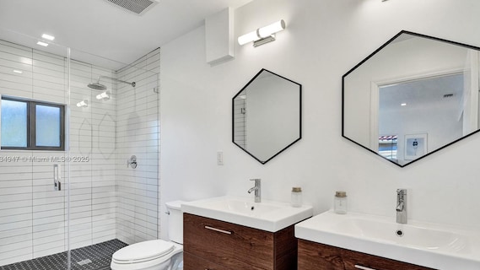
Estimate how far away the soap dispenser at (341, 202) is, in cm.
149.7
